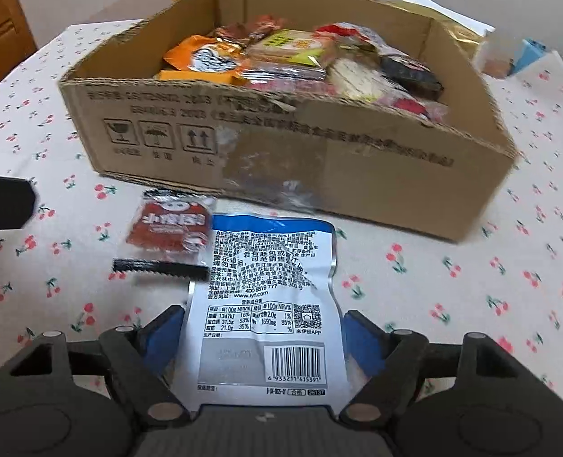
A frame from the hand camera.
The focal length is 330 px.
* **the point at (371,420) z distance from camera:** 5.4 cm
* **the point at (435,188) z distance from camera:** 16.1 cm
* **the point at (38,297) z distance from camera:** 15.5 cm
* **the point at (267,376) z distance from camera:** 12.6 cm
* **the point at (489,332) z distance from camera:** 16.1 cm
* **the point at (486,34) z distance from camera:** 31.3 cm
